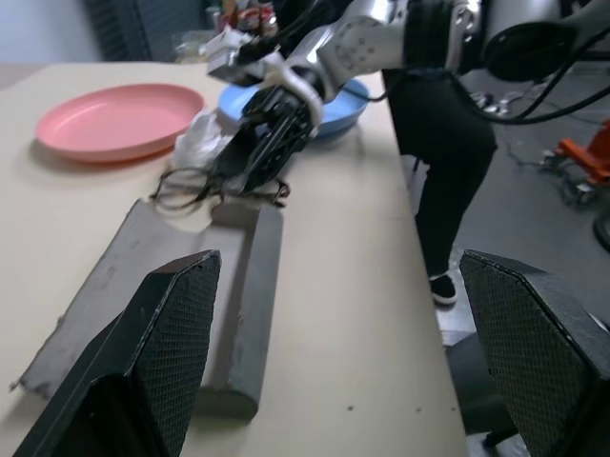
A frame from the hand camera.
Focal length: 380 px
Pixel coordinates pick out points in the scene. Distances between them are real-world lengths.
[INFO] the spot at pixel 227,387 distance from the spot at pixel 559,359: 160 millimeters
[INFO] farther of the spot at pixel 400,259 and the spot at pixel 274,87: The spot at pixel 274,87
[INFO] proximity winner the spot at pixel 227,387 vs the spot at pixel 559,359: The spot at pixel 559,359
